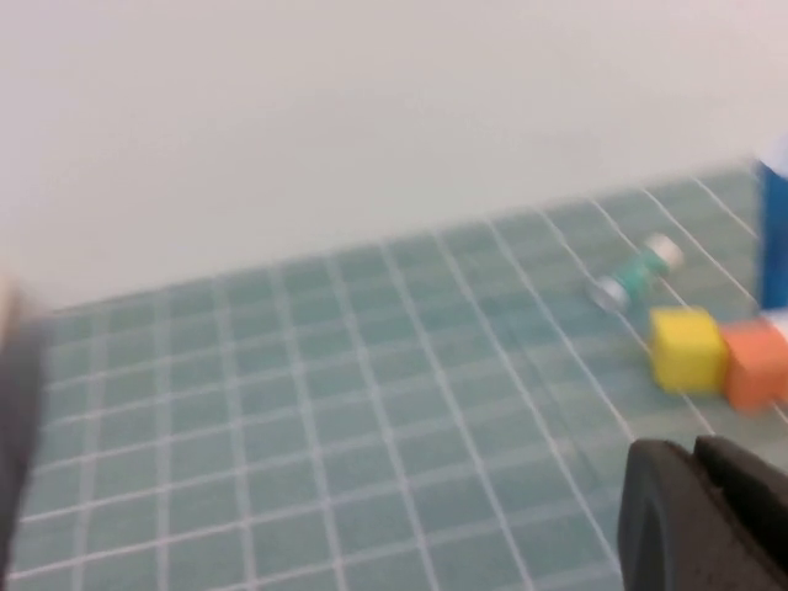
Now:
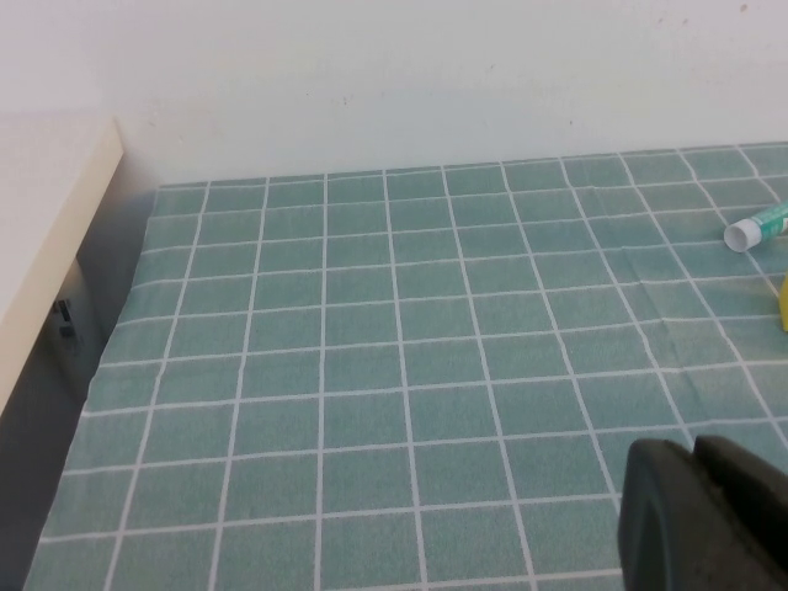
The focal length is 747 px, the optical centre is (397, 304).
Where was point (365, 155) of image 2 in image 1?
[250, 252]
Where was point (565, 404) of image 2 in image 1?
[475, 492]
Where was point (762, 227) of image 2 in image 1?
[624, 283]
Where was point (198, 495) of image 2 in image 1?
out of view
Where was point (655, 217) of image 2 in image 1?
[530, 282]
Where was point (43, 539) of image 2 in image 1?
out of view
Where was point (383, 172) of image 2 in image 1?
[270, 266]
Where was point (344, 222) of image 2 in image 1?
[239, 329]
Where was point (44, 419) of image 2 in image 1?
out of view
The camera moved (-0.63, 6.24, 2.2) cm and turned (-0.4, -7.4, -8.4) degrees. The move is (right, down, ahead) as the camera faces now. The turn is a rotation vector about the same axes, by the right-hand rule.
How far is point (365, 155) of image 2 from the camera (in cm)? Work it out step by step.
In image 1: (250, 252)
Lens distortion: small
Without the rotation = (250, 252) rotated by (0.4, 7.4, 8.4) degrees = (357, 234)
Disparity in y = 234 - 155 = 79 px
Pixels from centre = 234 - 304 = -70 px
Depth = (focal length × move down - pixels from centre × move ahead) / disparity = (747 × 6.24 - (-70) × 2.2) / 79 = (4661.28 - (-154)) / 79 = 4815.28 / 79 = 61.0 cm
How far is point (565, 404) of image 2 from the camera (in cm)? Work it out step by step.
In image 1: (475, 492)
Lens distortion: small
Without the rotation = (475, 492) rotated by (0.4, 7.4, 8.4) degrees = (545, 507)
Disparity in y = 507 - 404 = 103 px
Pixels from centre = 507 - 304 = 203 px
Depth = (focal length × move down - pixels from centre × move ahead) / disparity = (747 × 6.24 - 203 × 2.2) / 103 = (4661.28 - 446.6) / 103 = 4214.68 / 103 = 40.9 cm
